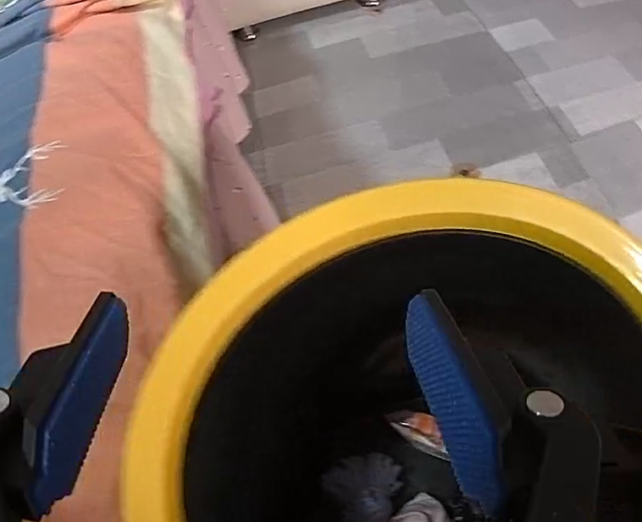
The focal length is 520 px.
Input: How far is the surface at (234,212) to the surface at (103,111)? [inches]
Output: 6.9 inches
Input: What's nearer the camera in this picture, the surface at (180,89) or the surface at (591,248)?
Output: the surface at (591,248)
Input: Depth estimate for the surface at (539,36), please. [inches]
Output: 43.4 inches
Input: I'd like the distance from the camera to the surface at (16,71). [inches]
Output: 19.2 inches
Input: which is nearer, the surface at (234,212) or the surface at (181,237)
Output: the surface at (181,237)
